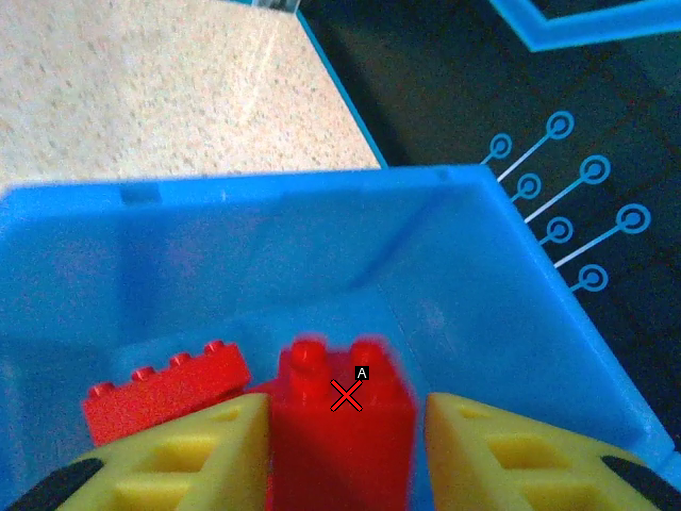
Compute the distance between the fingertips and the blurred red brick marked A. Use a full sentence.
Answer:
The blurred red brick marked A is located 0.007 meters from the end effector's fingertips.
